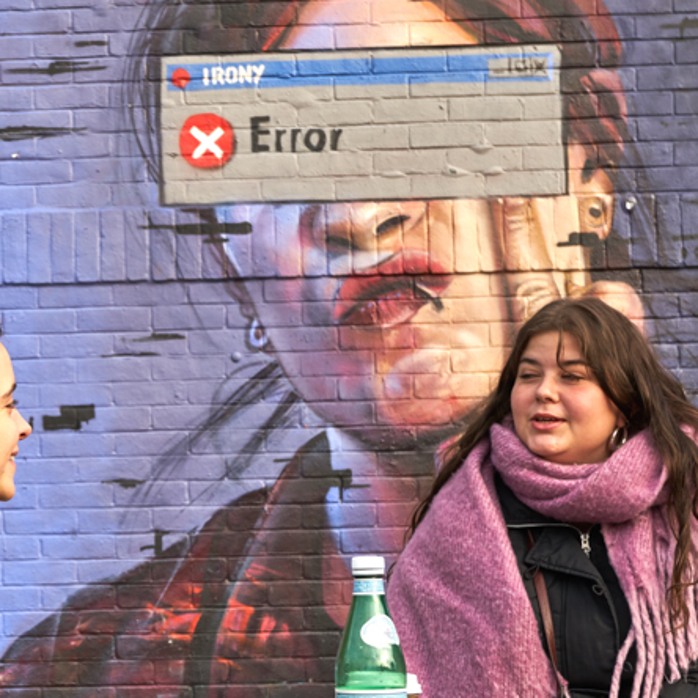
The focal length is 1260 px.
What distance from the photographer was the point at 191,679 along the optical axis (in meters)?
4.75

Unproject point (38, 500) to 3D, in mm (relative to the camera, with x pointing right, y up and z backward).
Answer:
(-1194, -586, -4908)

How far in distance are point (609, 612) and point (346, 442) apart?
2.49 meters

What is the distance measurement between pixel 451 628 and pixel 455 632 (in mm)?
14

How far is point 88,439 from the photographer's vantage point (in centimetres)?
492

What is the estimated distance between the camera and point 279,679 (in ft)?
15.5

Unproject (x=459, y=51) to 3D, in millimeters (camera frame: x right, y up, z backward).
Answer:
(429, 1142, -4942)

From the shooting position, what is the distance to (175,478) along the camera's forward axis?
15.9 feet

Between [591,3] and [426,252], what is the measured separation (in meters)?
1.15

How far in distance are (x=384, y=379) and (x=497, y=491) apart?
222cm

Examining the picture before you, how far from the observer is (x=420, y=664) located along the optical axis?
2499 mm

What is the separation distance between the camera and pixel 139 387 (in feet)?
16.2

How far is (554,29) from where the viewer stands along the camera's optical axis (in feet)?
16.1

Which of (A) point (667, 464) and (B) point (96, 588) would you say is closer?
(A) point (667, 464)

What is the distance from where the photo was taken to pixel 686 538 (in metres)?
2.41

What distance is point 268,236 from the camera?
493cm

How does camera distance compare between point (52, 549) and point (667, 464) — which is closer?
point (667, 464)

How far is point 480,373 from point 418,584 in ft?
7.58

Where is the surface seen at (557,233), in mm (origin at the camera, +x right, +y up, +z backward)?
(796, 440, -4830)

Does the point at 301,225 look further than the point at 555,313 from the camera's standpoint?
Yes

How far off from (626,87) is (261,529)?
7.20ft
